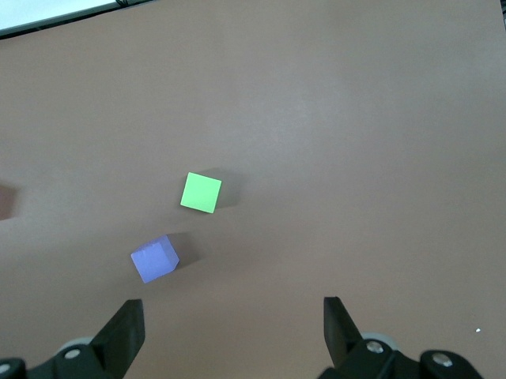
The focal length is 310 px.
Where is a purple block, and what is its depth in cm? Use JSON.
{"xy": [155, 260], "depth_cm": 54.5}
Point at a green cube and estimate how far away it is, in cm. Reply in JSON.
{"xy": [201, 191], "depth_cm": 54.5}
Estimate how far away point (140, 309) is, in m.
0.149
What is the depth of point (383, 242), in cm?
63.0
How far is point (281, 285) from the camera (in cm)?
62.7
